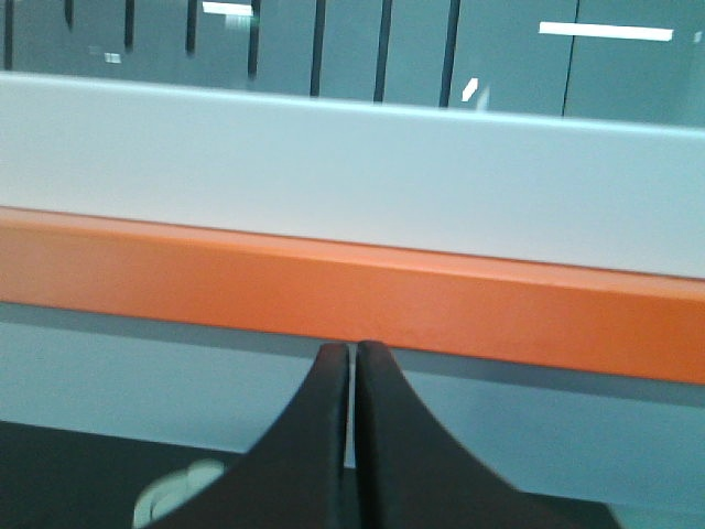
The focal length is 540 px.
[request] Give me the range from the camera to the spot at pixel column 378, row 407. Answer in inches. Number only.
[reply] 3.5
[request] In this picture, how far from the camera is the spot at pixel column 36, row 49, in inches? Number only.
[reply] 35.0
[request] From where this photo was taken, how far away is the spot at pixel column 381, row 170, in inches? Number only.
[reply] 7.7
